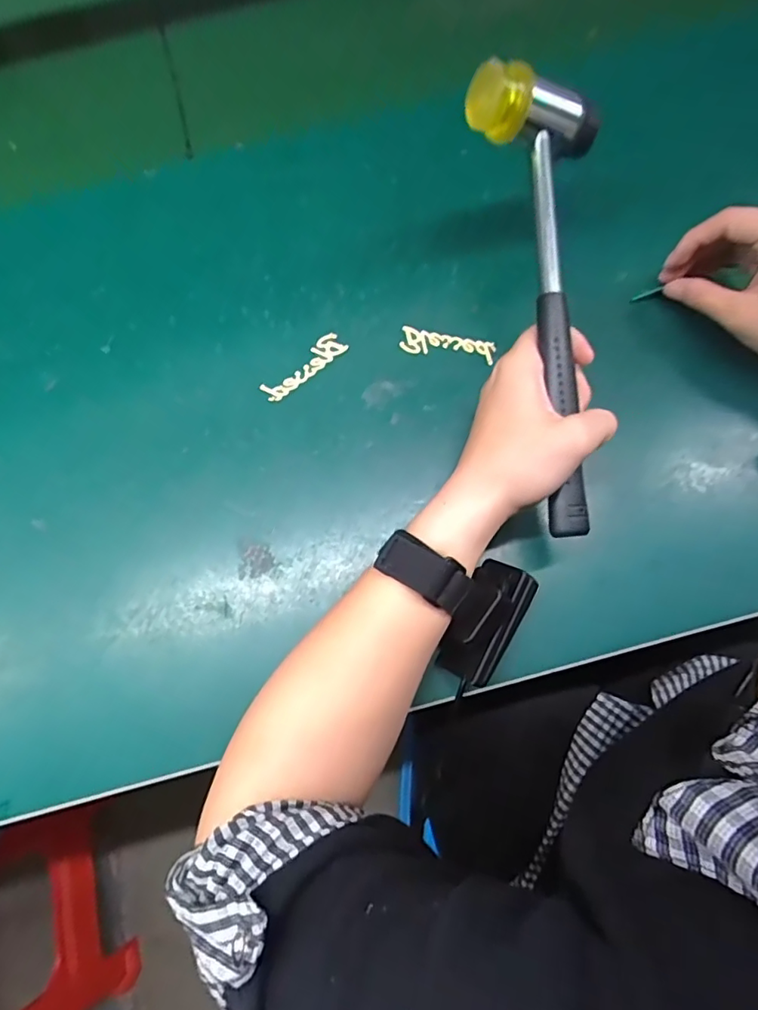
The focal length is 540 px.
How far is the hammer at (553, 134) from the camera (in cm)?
30.2
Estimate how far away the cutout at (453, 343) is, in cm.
37.7
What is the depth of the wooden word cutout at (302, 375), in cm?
37.7
